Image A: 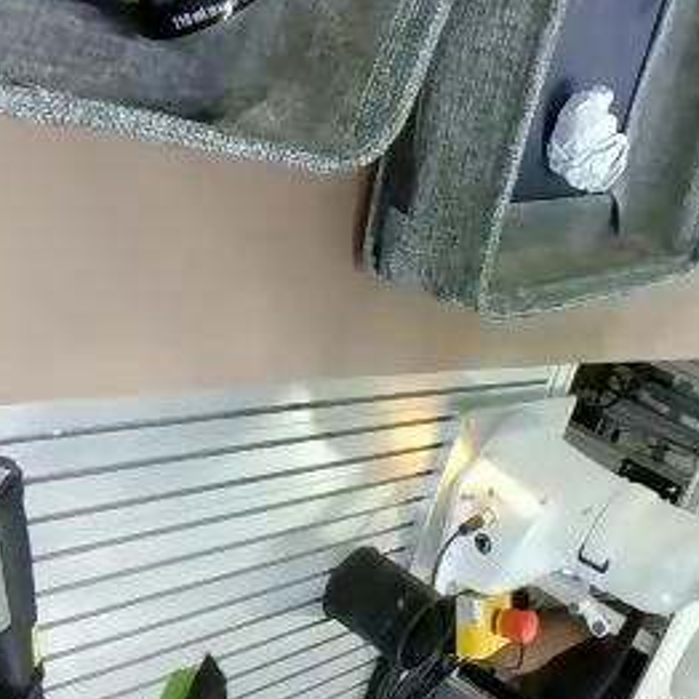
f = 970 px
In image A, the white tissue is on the right.
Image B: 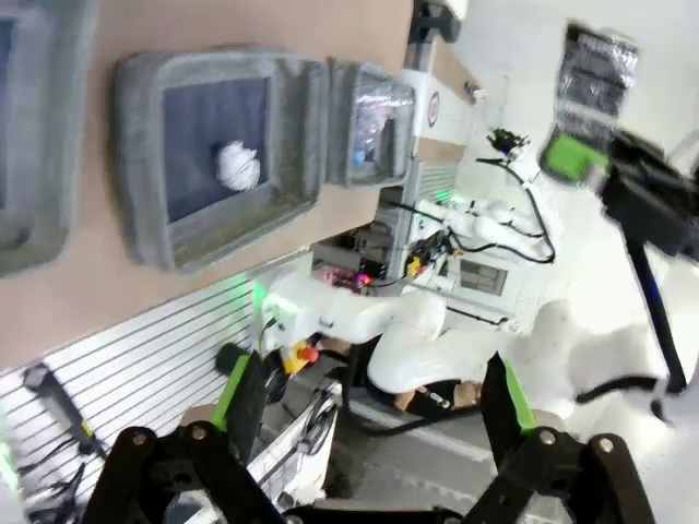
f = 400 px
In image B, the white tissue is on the left.
